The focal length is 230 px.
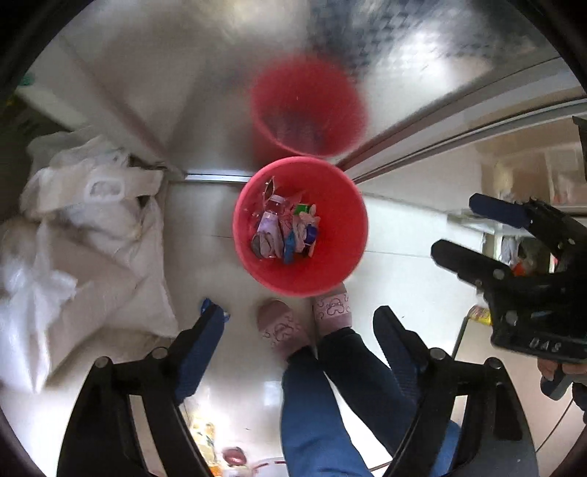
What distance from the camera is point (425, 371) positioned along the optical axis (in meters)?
0.066

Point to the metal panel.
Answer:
[220, 91]

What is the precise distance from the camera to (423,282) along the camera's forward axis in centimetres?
64.4

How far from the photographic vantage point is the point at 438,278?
26.16 inches

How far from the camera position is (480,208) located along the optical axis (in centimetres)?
11.0

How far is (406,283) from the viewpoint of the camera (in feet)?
2.041

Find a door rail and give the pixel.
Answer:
[458, 128]

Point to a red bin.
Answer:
[341, 227]

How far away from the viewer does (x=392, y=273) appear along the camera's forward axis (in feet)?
1.985
